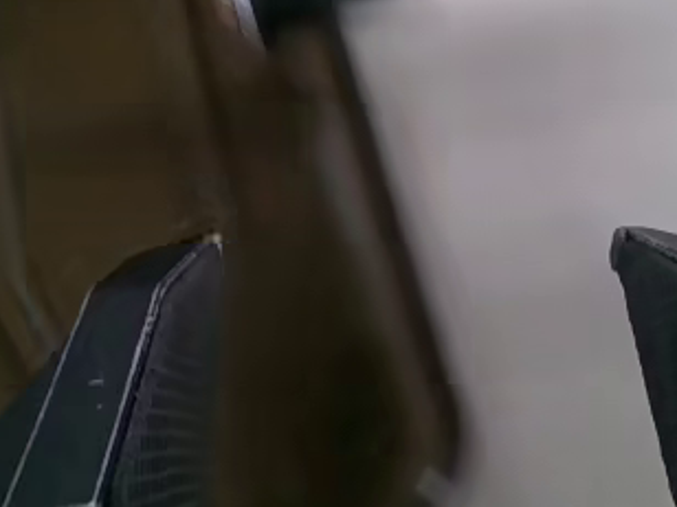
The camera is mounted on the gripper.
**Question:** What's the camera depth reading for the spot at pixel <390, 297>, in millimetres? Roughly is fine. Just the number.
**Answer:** 131

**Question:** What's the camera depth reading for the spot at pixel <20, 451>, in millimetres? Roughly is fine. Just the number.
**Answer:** 63

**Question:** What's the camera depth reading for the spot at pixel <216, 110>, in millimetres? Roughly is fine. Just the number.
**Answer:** 139

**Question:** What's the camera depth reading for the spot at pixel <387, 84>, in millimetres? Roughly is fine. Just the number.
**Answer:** 148

